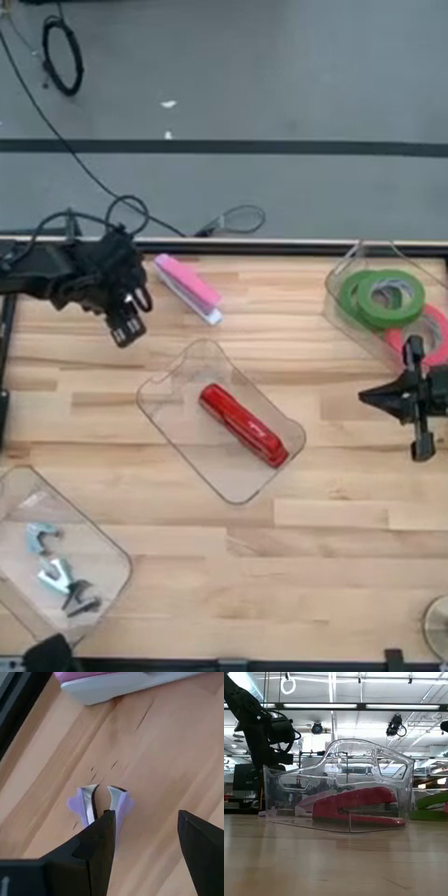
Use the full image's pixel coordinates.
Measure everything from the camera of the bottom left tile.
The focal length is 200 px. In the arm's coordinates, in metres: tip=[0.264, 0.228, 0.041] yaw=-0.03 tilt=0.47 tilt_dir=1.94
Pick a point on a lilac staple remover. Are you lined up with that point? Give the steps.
Lilac staple remover: at (89, 804)
Where the gripper would land: (155, 815)
Error right in the picture: about -0.049 m
Error up in the picture: about 0.009 m
Picture right, in the arm's axes = (cos(yaw), sin(yaw)) = (cos(-0.03), sin(-0.03)) = (1.000, -0.030)
Picture up, in the arm's axes = (-sin(yaw), cos(yaw)) = (0.030, 1.000)
Move = error right * picture right + error up * picture up = -0.049 * (1.000, -0.030) + 0.009 * (0.030, 1.000) = (-0.049, 0.010) m
Target = tip + move = (0.264, 0.228) + (-0.049, 0.010) = (0.215, 0.238) m
Length of the move = sqrt((-0.049)^2 + 0.010^2) = 0.050 m
Lined up (within 0.02 m)? 0.050 >= 0.02, so no
